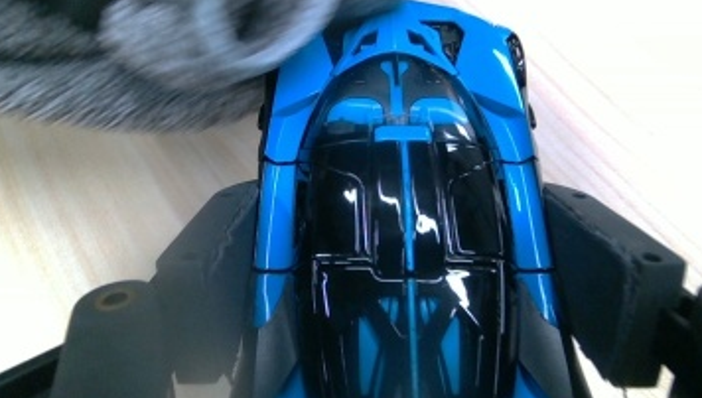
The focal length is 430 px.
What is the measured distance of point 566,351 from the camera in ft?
0.24

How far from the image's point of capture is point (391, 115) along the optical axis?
0.09 metres

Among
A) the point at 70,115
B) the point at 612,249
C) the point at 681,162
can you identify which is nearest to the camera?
the point at 612,249

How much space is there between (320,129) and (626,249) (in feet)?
0.19

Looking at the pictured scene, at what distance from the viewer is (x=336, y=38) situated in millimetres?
97

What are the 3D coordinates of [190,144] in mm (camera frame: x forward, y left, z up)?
(184, 69, 23)

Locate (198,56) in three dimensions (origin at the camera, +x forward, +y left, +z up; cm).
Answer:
(10.8, 3.9, 3.6)

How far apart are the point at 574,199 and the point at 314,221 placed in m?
0.05

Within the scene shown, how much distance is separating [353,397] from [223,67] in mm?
82

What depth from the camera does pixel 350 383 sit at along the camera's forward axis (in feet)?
0.24

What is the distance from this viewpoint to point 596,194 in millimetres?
171

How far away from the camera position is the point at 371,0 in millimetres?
97

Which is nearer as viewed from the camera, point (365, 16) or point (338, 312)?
point (338, 312)

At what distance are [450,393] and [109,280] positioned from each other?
0.14 metres

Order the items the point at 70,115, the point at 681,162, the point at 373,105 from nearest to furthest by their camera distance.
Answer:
the point at 373,105
the point at 70,115
the point at 681,162

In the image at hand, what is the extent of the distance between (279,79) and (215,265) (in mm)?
46

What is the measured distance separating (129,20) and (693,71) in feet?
0.75

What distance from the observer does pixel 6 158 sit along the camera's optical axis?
18.4 cm

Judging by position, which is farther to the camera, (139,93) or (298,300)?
(139,93)

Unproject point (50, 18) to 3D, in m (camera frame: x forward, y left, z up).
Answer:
(0.118, 0.083, 0.050)

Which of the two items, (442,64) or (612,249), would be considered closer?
(612,249)

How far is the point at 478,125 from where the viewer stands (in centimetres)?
8.6

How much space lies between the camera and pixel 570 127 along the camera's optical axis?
182mm
